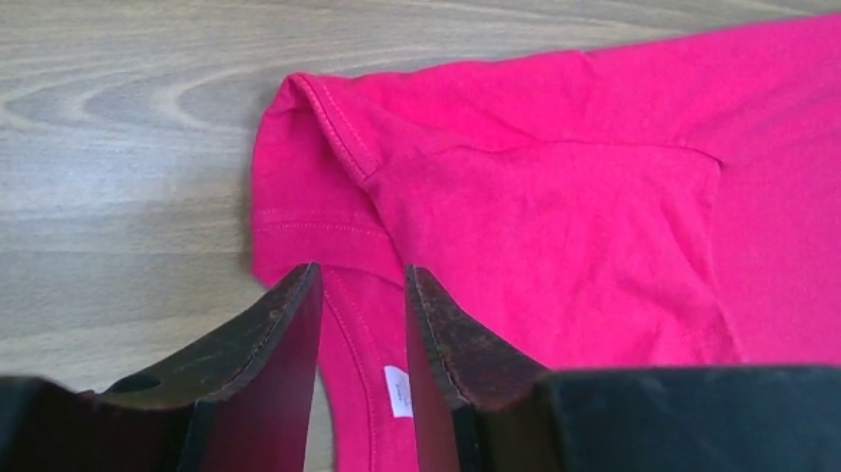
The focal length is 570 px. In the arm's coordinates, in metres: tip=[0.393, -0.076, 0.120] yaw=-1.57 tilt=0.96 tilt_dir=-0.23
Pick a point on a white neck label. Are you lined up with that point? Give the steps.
White neck label: at (395, 392)
Spot straight below the gripper: (299, 258)
Error right in the picture ≈ 0.047 m
Error up in the picture ≈ -0.064 m
Picture right, in the arm's axes = (cos(yaw), sin(yaw)) = (cos(-1.57), sin(-1.57)) = (0.001, -1.000)
Picture up, in the arm's axes = (-sin(yaw), cos(yaw)) = (1.000, 0.001)
Move = error right × picture right + error up × picture up = 0.047 × (0.001, -1.000) + (-0.064) × (1.000, 0.001) = (-0.064, -0.047) m
New position = tip + move = (0.393, -0.076) + (-0.064, -0.047) = (0.329, -0.123) m
Distance to move = √((-0.064)² + (-0.047)²) = 0.079 m
Lined up (within 0.02 m)? 0.079 ≥ 0.02, so no
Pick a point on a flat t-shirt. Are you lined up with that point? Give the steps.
Flat t-shirt: at (568, 207)
Spot straight below the gripper: (299, 258)
Error right in the picture ≈ 0.136 m
Error up in the picture ≈ 0.023 m
Picture right, in the arm's axes = (cos(yaw), sin(yaw)) = (cos(-1.57), sin(-1.57)) = (0.001, -1.000)
Picture up, in the arm's axes = (-sin(yaw), cos(yaw)) = (1.000, 0.001)
Move = error right × picture right + error up × picture up = 0.136 × (0.001, -1.000) + 0.023 × (1.000, 0.001) = (0.023, -0.136) m
New position = tip + move = (0.393, -0.076) + (0.023, -0.136) = (0.416, -0.212) m
Distance to move = √(0.023² + (-0.136)²) = 0.138 m
Lined up (within 0.02 m)? 0.138 ≥ 0.02, so no
